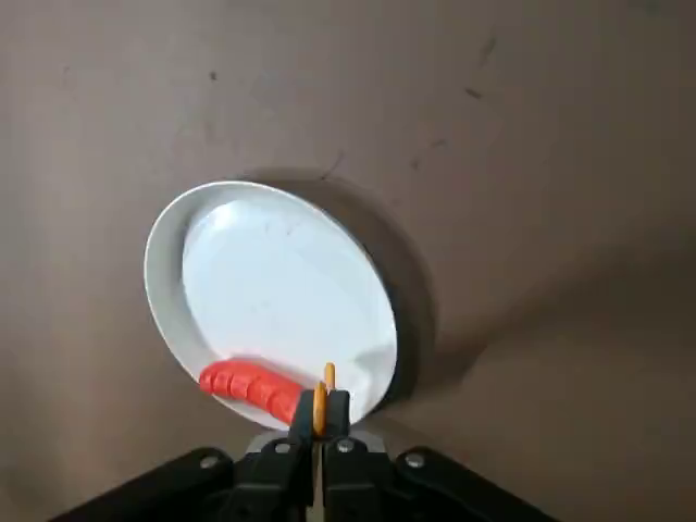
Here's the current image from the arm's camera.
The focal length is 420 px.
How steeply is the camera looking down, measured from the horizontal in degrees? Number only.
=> 58
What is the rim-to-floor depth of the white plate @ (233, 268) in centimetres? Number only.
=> 1.6
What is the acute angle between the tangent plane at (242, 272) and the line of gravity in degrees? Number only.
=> 89
